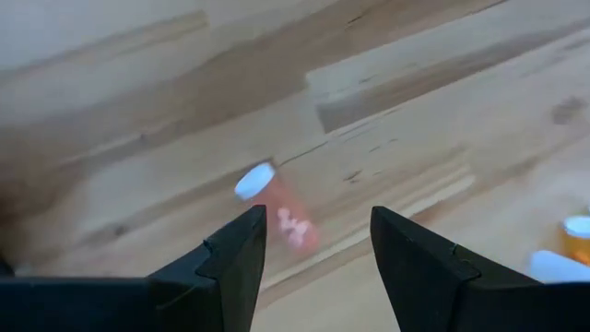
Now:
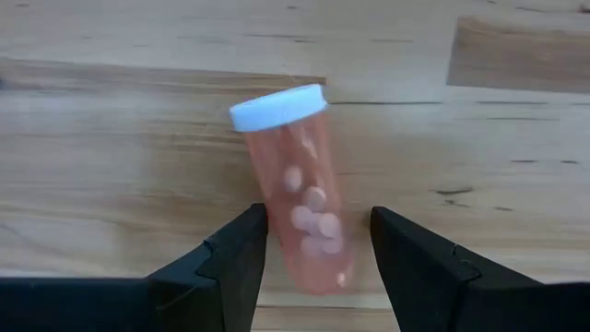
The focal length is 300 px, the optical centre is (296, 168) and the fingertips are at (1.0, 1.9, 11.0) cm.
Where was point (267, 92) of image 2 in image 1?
[245, 174]
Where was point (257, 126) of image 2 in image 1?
[252, 194]
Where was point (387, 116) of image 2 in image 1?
[306, 158]
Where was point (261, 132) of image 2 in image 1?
[255, 196]
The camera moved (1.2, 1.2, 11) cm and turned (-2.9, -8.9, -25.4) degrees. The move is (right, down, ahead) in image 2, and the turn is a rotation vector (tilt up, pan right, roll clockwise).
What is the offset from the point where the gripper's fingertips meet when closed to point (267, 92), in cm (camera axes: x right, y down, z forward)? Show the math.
Match in image 1: (245, 174)
Lens distortion: small
Without the rotation = (245, 174) rotated by (2.9, 8.9, 25.4) degrees = (296, 147)
Disparity in y = 147 - 92 = 55 px
Pixels from centre = 147 - 168 = -21 px
Depth = (focal length × move down - pixels from centre × move ahead) / disparity = (300 × 1.2 - (-21) × 11) / 55 = (360 - (-231)) / 55 = 591 / 55 = 10.7 cm
Right of the camera = (x - centre x) × depth / focal length = (267 - 296) × 10.7 / 300 = -1.0 cm
Down from the camera = (y - centre y) × depth / focal length = (92 - 168) × 10.7 / 300 = -2.7 cm
From the fingertips = (right, down, depth) - fingertips = (-1.0, -2.7, 10.7) - (1.0, 1.9, 11.0) = (-2.0, -4.6, -0.3) cm
Between the fingers? no
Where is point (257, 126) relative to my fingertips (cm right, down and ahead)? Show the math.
Match in image 1: (252, 194)
Lens distortion: small
Without the rotation = (252, 194) rotated by (2.9, 8.9, 25.4) degrees = (294, 168)
Disparity in y = 168 - 126 = 42 px
Pixels from centre = 168 - 168 = 0 px
Depth = (focal length × move down - pixels from centre × move ahead) / disparity = (300 × 1.2 - 0 × 11) / 42 = (360 - 0) / 42 = 360 / 42 = 8.6 cm
Right of the camera = (x - centre x) × depth / focal length = (257 - 296) × 8.6 / 300 = -1.1 cm
Down from the camera = (y - centre y) × depth / focal length = (126 - 168) × 8.6 / 300 = -1.2 cm
From the fingertips = (right, down, depth) - fingertips = (-1.1, -1.2, 8.6) - (1.0, 1.9, 11.0) = (-2.1, -3.1, -2.4) cm
Between the fingers? no
